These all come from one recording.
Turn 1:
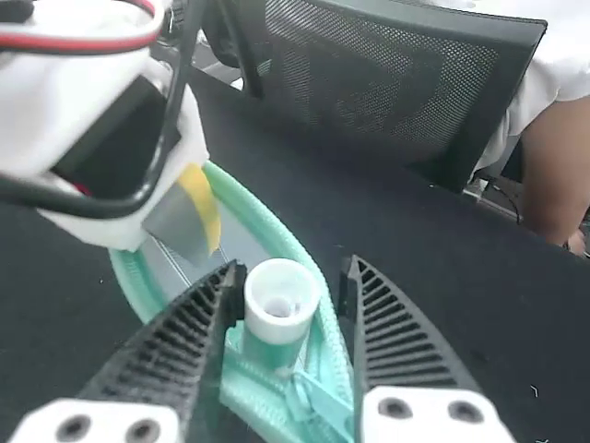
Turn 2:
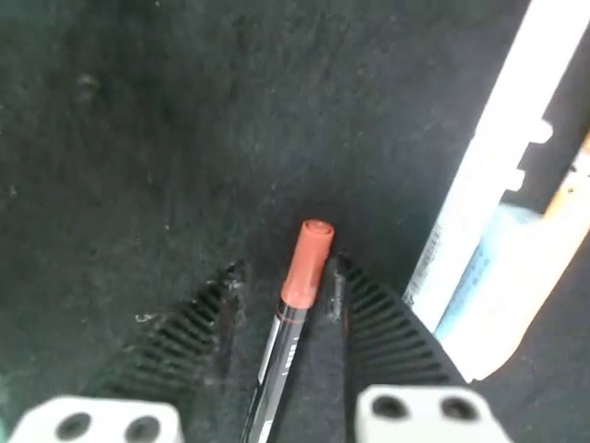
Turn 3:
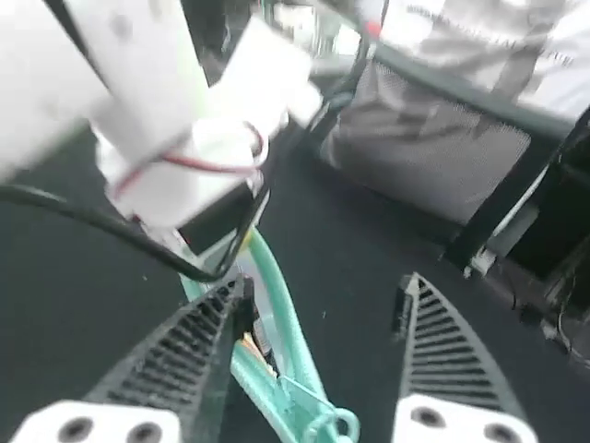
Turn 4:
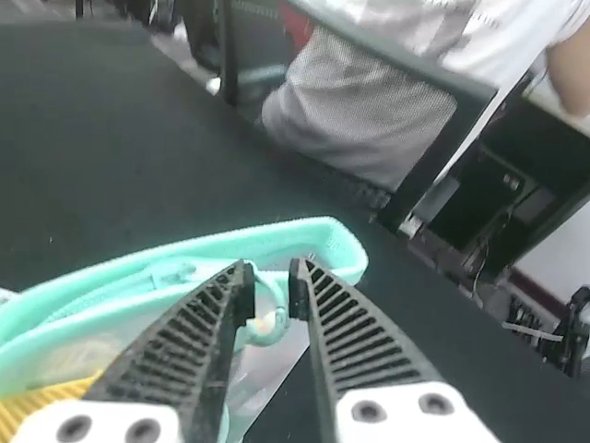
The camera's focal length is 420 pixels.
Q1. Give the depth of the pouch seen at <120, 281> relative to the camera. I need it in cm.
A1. ~13.0 centimetres

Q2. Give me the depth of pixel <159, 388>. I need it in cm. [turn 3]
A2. ~8.5 centimetres

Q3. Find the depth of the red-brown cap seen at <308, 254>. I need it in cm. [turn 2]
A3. ~12.3 centimetres

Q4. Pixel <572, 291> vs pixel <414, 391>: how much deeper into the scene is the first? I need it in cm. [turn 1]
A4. ~29.5 centimetres

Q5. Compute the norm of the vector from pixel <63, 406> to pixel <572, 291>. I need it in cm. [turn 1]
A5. ~42.0 centimetres

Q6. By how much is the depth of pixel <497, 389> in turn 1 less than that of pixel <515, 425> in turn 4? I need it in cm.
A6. 9.0 centimetres

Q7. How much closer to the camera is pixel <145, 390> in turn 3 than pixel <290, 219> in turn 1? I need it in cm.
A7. 32.1 centimetres

